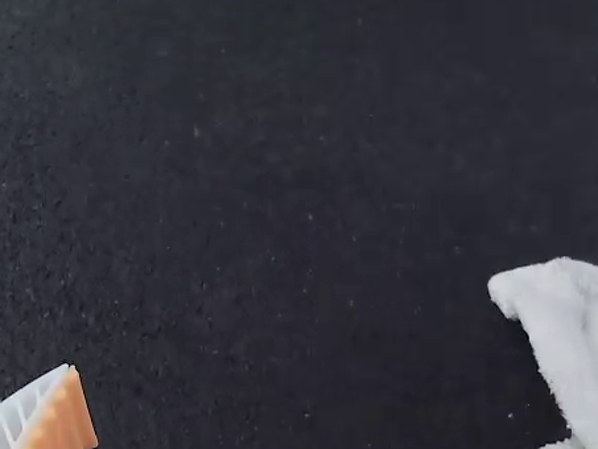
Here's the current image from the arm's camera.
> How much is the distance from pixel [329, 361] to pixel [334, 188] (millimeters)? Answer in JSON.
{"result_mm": 56}
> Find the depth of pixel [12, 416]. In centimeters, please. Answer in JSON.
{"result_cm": 10.6}
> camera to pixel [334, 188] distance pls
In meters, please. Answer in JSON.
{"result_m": 0.226}
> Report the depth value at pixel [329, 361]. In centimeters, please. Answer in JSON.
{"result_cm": 19.9}
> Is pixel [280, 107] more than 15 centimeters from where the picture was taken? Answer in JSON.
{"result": true}
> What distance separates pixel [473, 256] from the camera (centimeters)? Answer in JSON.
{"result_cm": 22.0}
